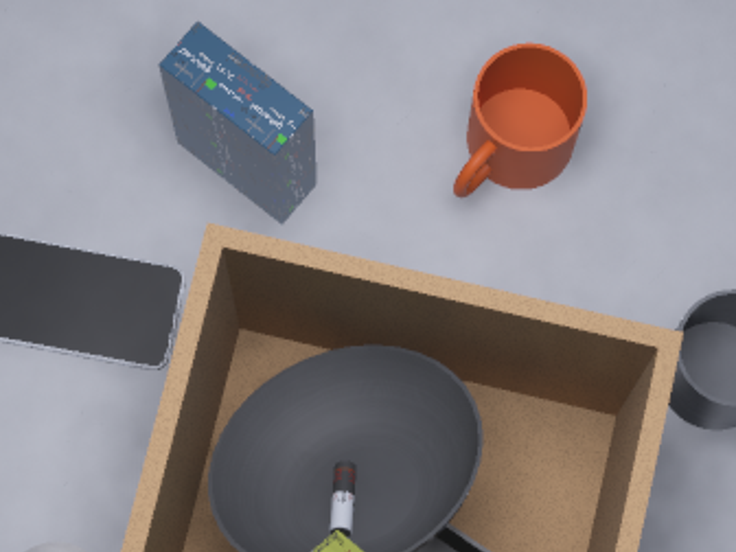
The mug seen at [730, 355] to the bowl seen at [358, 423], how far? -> About 0.29m.
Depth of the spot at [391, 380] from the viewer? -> About 1.44m.
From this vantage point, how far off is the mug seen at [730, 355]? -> About 1.54m.
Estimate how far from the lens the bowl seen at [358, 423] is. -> About 1.45m.
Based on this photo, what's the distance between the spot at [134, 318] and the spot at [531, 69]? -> About 0.33m.
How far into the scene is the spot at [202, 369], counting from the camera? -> About 1.38m.
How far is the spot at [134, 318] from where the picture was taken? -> About 1.54m.
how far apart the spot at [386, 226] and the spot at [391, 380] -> About 0.17m.
